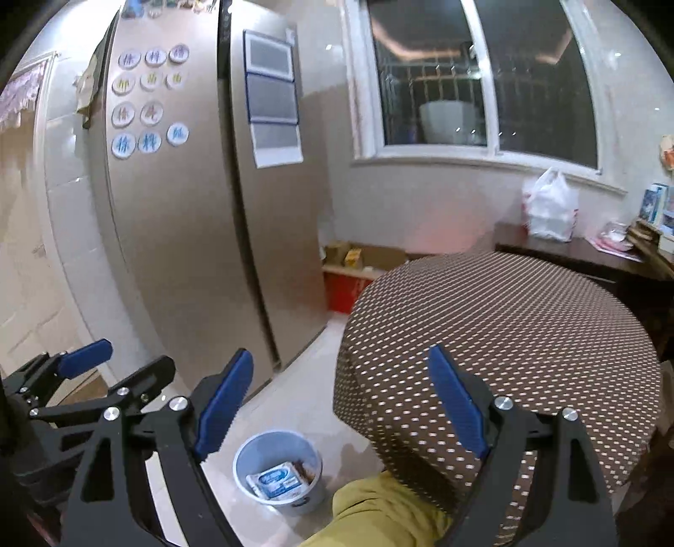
Does the gap between the lens and the surface at <147, 320> exceed 50 centimeters? (Y/N) Y
Depth reading at the surface at <165, 366>? 12.7 centimeters
Is it the surface at <502, 160> or the surface at <183, 133> that's farther from the camera? The surface at <502, 160>
